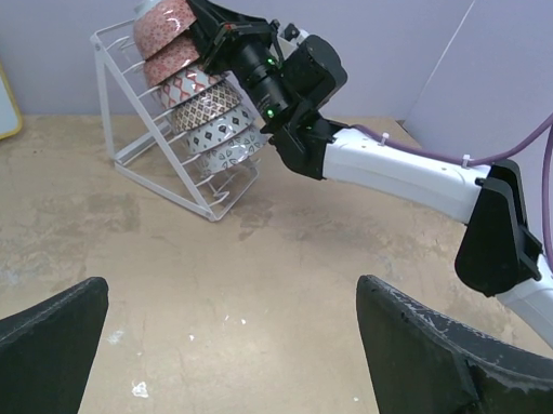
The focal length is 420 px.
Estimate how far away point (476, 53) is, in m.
0.928
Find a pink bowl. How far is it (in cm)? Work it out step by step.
Location: (170, 16)
Opposite edges: (150, 10), (173, 38)
Size in pixels = sqrt((173 - 150)^2 + (38 - 10)^2) = 36 px
True size ≈ 4.6 cm
Distance from the camera = focal length * true size / size in pixels = 420 * 4.6 / 36 = 53.7 cm
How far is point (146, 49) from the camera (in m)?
0.556
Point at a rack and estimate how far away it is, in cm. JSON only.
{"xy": [211, 195], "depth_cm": 69.1}
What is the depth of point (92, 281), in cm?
13.8
